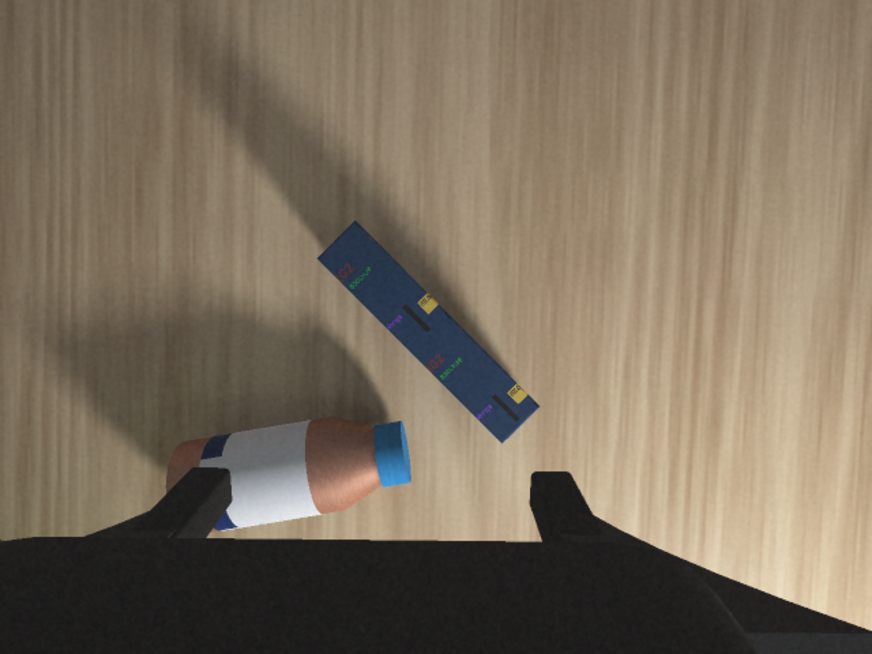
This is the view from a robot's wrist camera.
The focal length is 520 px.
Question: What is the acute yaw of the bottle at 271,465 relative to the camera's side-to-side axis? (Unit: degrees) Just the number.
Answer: 9

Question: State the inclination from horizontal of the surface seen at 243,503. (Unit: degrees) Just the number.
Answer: 14

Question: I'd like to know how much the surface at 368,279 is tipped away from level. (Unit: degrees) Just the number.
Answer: 0

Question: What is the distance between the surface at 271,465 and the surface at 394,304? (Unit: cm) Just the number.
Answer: 9.2

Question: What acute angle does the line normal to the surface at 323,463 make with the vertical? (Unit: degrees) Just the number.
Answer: 17

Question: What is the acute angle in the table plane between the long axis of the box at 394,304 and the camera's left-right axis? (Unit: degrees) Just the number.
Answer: 45

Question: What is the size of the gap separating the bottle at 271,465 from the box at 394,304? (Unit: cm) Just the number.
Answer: 3.0

